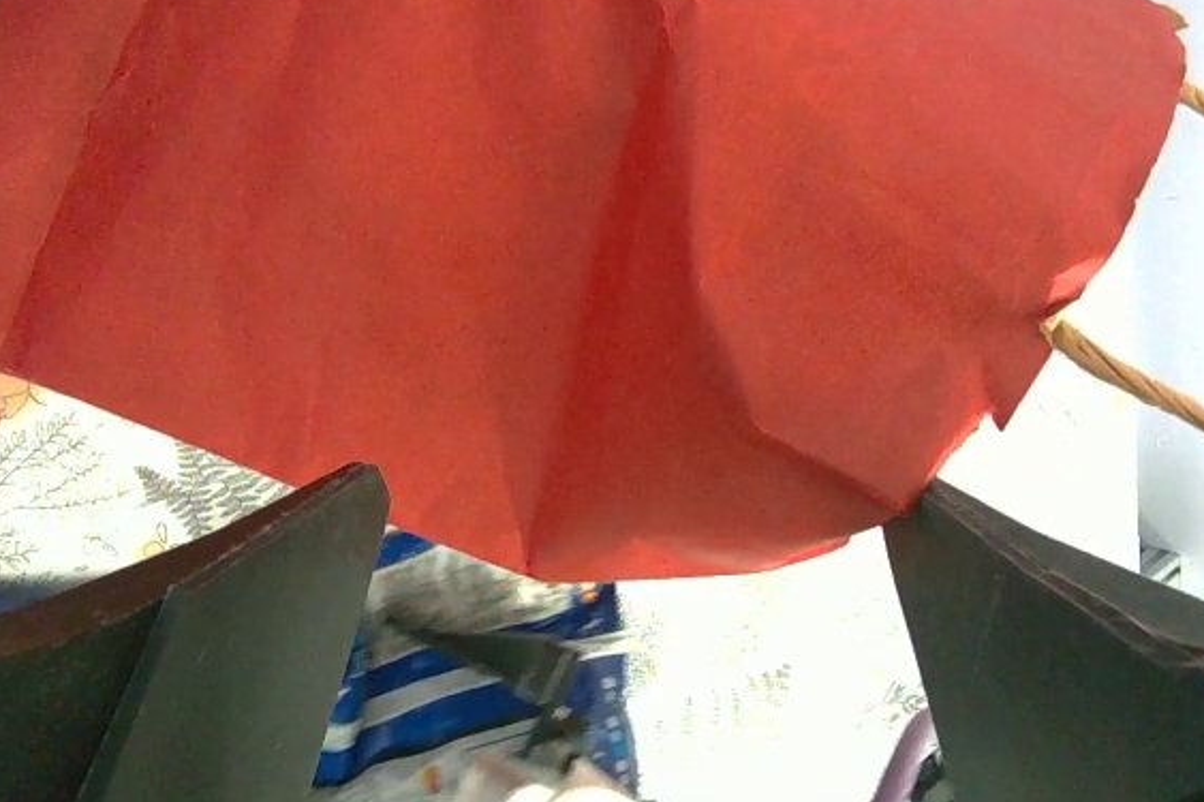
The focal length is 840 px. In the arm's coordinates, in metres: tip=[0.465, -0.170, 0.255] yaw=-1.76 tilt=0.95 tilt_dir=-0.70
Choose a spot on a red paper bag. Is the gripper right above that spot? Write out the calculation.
Red paper bag: pixel (396, 82)
Spot straight below the gripper: (631, 477)
Gap right in the picture ≈ -0.021 m
Gap up in the picture ≈ 0.079 m
Picture right, in the arm's axes = (cos(yaw), sin(yaw)) = (cos(-1.76), sin(-1.76)) = (-0.188, -0.982)
Picture up, in the arm's axes = (-sin(yaw), cos(yaw)) = (0.982, -0.188)
Move = gap right · picture right + gap up · picture up = -0.021 · (-0.188, -0.982) + 0.079 · (0.982, -0.188) = (0.082, 0.006) m
Target = tip + move = (0.465, -0.170) + (0.082, 0.006) = (0.547, -0.164) m
Distance to move = √(0.082² + 0.006²) = 0.082 m
Lined up (within 0.02 m)? 0.082 ≥ 0.02, so no
